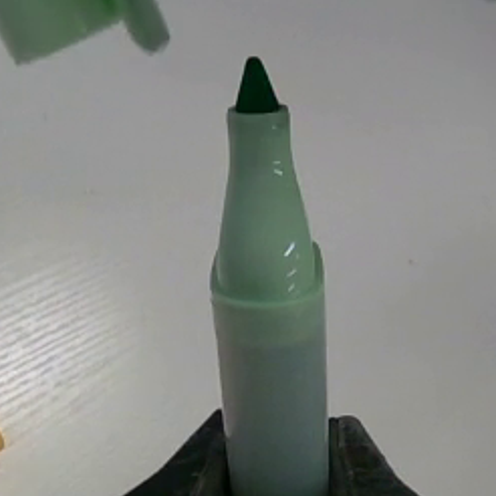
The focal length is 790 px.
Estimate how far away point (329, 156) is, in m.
0.449
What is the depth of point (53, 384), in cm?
30.7
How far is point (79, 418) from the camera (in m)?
0.307
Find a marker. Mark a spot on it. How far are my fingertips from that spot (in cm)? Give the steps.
Where the fingertips would meet: at (287, 428), depth ≈ 14.9 cm
Marker: at (265, 281), depth ≈ 9.5 cm
Forward = object depth - fingertip depth = 9.5 - 14.9 = -5.4 cm
Right of the fingertips ≈ -0.1 cm
Down from the fingertips ≈ -2.4 cm
Straight-line distance = sqrt(forward^2 + right^2 + down^2) = sqrt((-5.4)^2 + (-0.1)^2 + (-2.4)^2) = 5.9 cm
